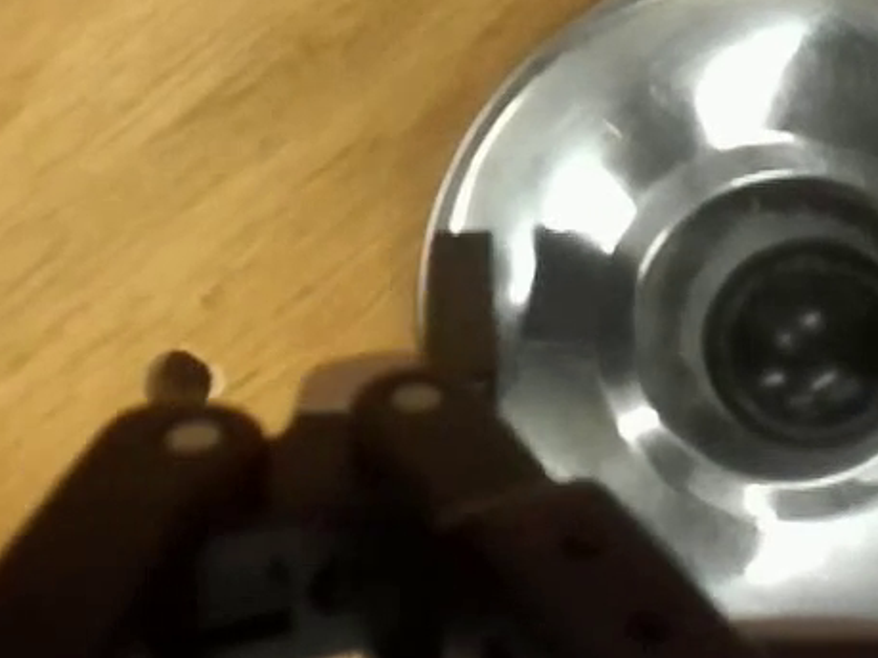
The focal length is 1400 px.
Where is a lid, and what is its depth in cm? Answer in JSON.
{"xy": [771, 67], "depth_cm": 17.9}
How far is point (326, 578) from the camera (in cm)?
11.6
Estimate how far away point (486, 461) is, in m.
0.112
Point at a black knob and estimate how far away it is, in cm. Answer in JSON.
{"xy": [815, 341], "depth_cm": 17.3}
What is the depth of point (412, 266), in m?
0.195
